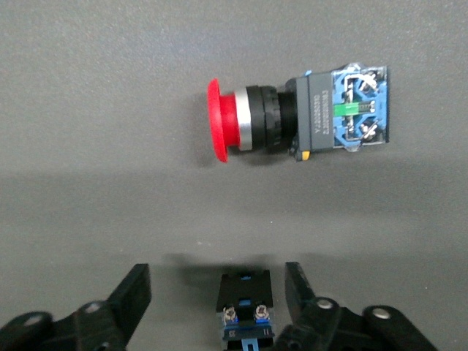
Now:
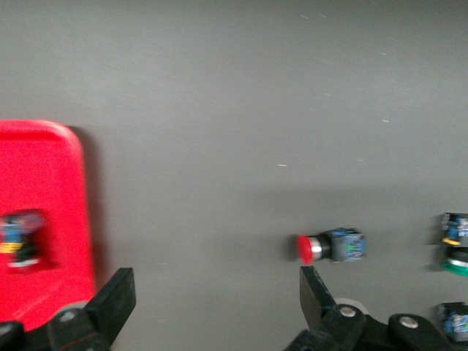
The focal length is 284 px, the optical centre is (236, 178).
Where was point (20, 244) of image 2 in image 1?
out of view
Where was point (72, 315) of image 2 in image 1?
on the gripper
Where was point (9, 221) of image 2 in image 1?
out of view
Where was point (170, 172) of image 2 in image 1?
out of view
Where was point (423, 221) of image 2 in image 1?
out of view
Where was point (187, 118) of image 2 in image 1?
out of view
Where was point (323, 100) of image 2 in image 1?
out of view
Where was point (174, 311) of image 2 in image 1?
out of view
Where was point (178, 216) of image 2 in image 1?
out of view
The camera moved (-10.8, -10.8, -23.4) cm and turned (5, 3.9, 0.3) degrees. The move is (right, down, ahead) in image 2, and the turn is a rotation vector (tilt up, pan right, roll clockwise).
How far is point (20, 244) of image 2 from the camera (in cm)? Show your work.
Match in image 1: out of view, so can't triangulate
Depth ~ 33.9 cm
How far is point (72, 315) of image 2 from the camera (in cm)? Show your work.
Match in image 1: it moves with the camera, so can't triangulate
Depth ~ 10.5 cm
